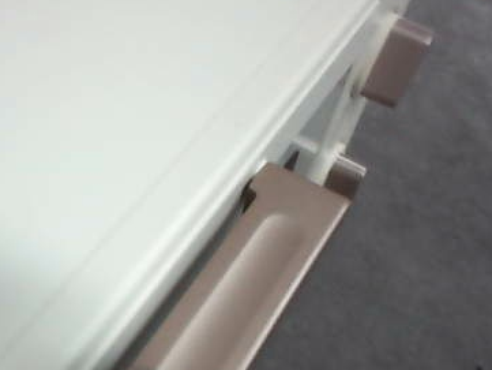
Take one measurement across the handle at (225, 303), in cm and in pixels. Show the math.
Real size ≈ 2.2 cm
Endpoints: (193, 282), (267, 332)
Apparent size = sqrt((267 - 193)^2 + (332 - 282)^2) = 89 px
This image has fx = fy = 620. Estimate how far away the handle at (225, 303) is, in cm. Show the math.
Depth = focal length * real size / apparent size = 620 * 2.2 / 89 = 15.3 cm
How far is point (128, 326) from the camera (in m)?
0.139
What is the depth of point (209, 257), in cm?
16.8
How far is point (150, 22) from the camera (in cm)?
18.2
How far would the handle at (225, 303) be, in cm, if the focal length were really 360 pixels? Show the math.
Depth = focal length * real size / apparent size = 360 * 2.2 / 89 = 8.9 cm
